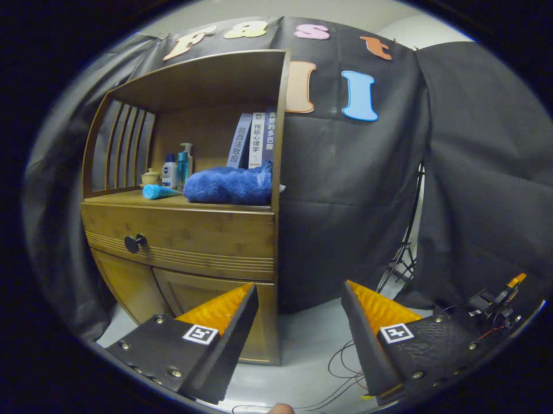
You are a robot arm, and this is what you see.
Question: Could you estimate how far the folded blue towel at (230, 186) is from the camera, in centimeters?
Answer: Approximately 30.6 cm.

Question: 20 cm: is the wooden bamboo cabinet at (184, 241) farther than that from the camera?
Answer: Yes.

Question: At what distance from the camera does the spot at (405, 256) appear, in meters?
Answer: The spot at (405, 256) sits about 0.974 m away.

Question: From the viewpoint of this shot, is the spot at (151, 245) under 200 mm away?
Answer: No.

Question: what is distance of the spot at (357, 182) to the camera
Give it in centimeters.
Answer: Its depth is about 70.3 cm.

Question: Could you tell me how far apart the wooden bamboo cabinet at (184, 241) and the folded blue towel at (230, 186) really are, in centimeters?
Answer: Somewhere around 14.5 cm.

